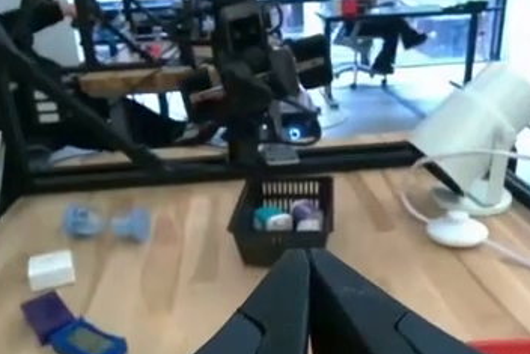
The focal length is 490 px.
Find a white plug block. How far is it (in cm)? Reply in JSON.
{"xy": [48, 265], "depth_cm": 52.5}
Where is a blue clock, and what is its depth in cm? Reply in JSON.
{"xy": [82, 344], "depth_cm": 42.5}
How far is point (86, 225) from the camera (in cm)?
62.4
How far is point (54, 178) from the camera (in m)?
0.780
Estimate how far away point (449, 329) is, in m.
0.436
